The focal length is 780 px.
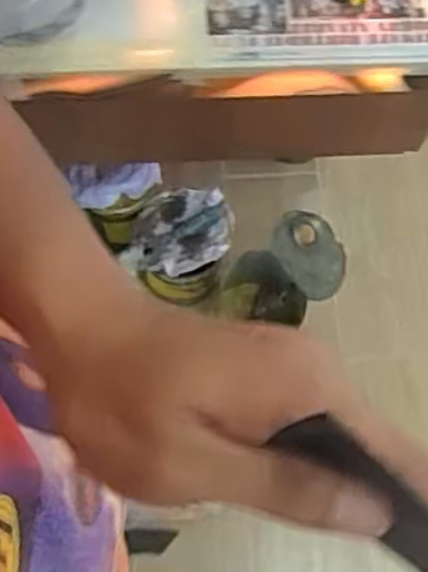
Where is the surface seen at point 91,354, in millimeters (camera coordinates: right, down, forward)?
(-42, 22, 278)

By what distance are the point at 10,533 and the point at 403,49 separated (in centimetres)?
63.3

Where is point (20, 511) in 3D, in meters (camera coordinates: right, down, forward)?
(-0.090, 0.102, 0.385)

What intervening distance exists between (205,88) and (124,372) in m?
0.605

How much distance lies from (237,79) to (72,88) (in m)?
0.173

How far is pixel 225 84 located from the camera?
815 mm

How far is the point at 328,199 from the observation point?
1.694 metres

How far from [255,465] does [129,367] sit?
51mm

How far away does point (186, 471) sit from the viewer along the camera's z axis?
0.823ft

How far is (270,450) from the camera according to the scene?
0.816 ft

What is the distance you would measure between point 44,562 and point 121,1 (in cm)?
58.7

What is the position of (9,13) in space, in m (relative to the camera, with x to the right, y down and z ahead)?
(-0.197, -0.262, 0.724)

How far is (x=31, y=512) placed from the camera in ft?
1.275

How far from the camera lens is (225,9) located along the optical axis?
80.7 centimetres

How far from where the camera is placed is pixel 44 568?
39.3 centimetres

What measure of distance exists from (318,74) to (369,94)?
0.352 feet

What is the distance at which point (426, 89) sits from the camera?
0.875 metres

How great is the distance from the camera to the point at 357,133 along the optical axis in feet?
3.174
